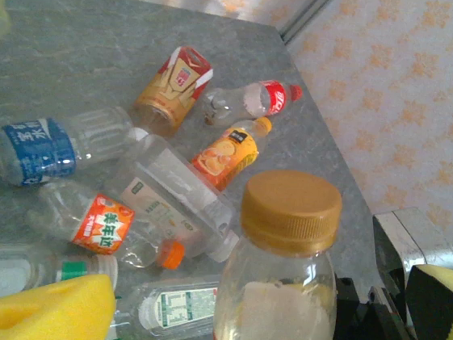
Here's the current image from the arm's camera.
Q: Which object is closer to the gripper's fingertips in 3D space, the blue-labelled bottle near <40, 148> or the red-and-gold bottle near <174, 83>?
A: blue-labelled bottle
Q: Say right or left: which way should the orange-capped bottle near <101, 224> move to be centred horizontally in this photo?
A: right
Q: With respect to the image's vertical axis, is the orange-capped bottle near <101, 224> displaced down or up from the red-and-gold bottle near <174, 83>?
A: down
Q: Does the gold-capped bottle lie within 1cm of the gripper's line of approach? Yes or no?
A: no
